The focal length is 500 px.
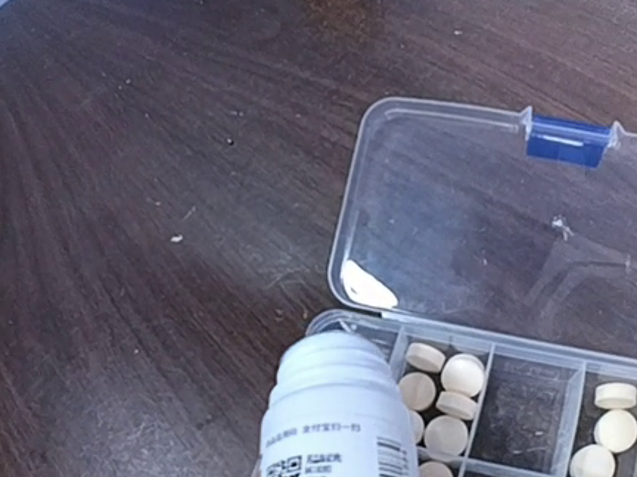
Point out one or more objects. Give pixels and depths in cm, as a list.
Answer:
- open pill box (564, 248): 15.1 cm

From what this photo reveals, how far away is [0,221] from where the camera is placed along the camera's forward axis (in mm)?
235

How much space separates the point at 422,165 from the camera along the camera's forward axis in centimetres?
18.4

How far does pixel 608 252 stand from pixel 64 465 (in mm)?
203

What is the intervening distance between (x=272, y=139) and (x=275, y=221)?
0.144ft

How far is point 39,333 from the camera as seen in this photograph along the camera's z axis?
187mm

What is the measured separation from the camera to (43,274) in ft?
0.670

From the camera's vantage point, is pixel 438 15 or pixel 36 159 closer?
pixel 438 15

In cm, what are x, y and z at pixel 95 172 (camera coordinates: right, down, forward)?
(-11.2, -3.3, 23.3)

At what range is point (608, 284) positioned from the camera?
0.460 feet

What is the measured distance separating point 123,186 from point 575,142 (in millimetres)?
188

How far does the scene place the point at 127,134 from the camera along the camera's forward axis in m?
0.242

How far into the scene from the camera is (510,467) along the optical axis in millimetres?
113

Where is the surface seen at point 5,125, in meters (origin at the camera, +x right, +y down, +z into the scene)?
(-0.216, -0.078, 0.292)

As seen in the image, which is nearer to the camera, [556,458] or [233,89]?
[556,458]

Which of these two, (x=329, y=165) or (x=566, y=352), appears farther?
(x=329, y=165)

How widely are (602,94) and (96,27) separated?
1.119 ft

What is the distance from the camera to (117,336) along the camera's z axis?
0.176m
